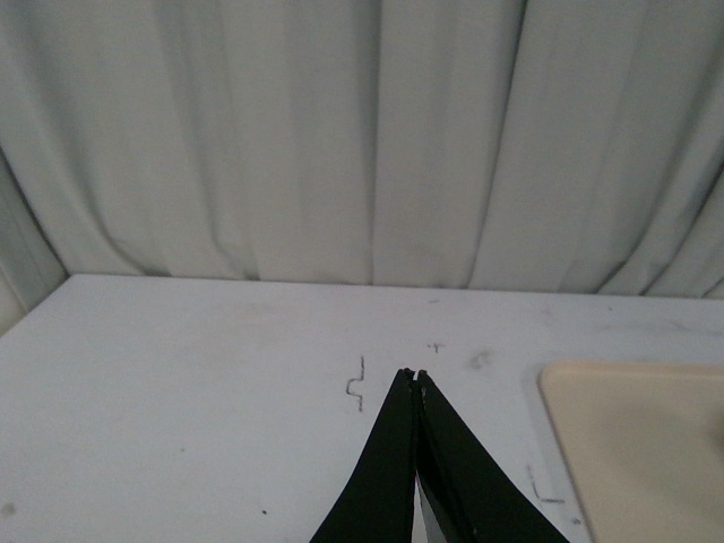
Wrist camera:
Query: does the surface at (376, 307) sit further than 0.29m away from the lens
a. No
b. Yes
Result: b
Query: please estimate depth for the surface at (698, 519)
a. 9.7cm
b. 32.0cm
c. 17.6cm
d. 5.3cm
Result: b
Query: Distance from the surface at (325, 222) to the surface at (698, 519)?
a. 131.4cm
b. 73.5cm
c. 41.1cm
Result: c
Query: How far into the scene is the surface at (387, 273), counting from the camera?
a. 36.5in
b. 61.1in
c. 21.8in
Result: c
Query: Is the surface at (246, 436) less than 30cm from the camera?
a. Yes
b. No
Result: b
